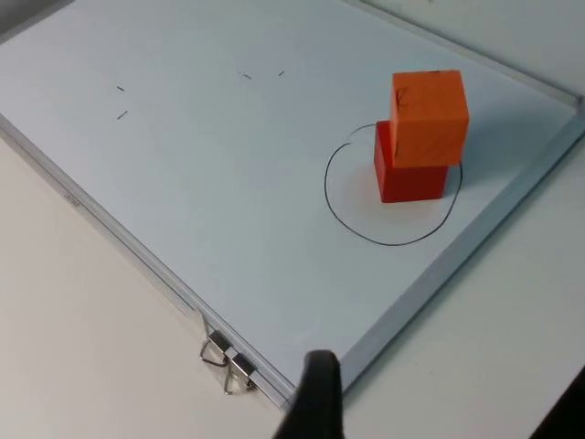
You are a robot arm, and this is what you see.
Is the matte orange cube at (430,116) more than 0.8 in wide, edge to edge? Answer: yes
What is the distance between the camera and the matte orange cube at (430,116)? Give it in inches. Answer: 16
